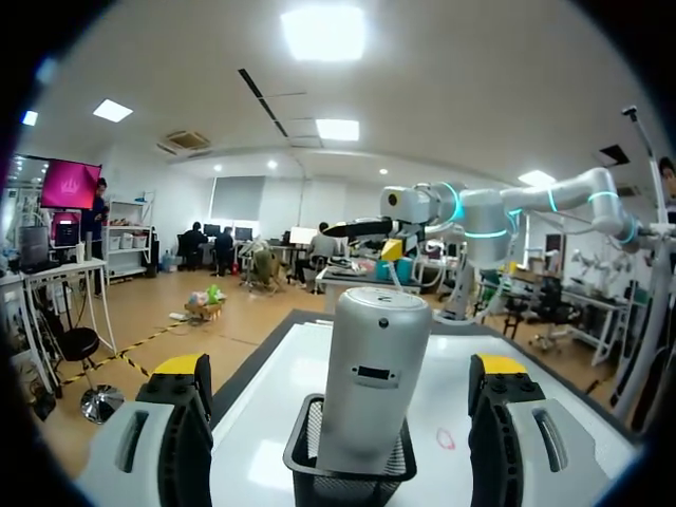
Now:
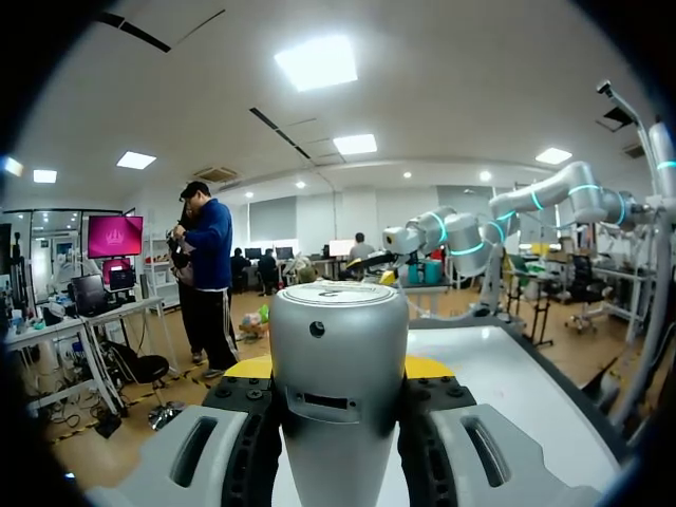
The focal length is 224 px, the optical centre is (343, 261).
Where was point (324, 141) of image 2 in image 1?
[307, 120]
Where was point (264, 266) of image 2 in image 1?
[221, 245]
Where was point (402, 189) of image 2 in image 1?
[375, 185]
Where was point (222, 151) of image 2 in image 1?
[199, 114]
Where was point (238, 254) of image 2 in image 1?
[196, 228]
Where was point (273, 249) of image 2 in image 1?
[232, 228]
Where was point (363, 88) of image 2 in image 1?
[362, 69]
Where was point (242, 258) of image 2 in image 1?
[200, 233]
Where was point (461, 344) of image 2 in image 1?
[465, 357]
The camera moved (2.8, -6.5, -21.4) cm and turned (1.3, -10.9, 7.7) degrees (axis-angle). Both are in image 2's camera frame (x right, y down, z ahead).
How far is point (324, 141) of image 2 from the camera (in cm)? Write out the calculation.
In image 1: (307, 120)
Lens distortion: too large to triangulate
Depth by eye ≈ 297.4 cm
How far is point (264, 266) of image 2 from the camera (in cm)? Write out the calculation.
In image 1: (221, 245)
Lens distortion: too large to triangulate
Depth by eye ≈ 514.3 cm
